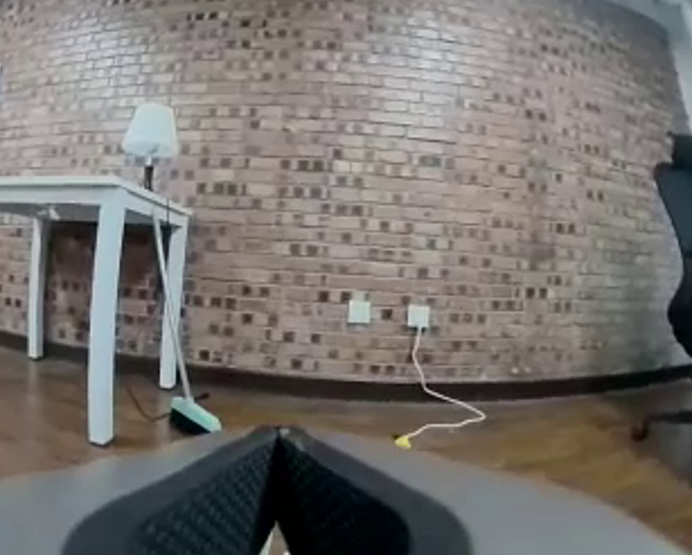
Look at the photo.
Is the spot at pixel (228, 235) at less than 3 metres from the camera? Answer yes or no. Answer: yes
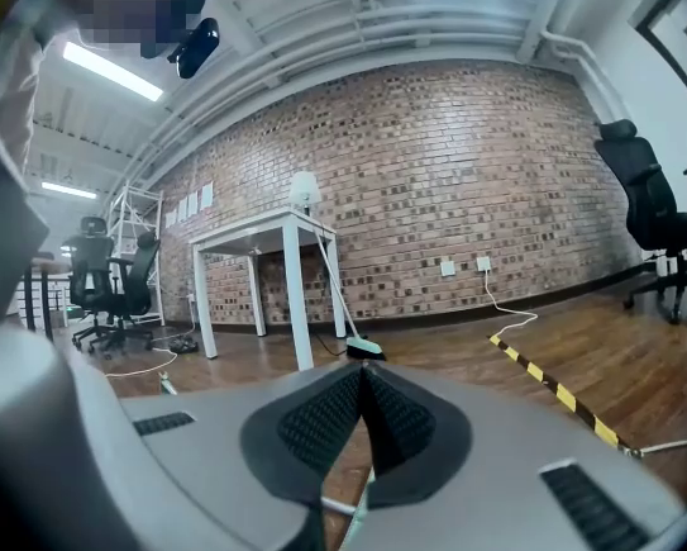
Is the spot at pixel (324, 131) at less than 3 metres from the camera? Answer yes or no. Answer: yes
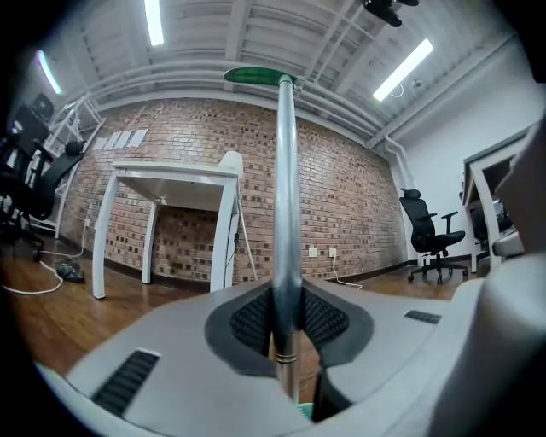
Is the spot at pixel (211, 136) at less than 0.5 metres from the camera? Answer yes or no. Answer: no
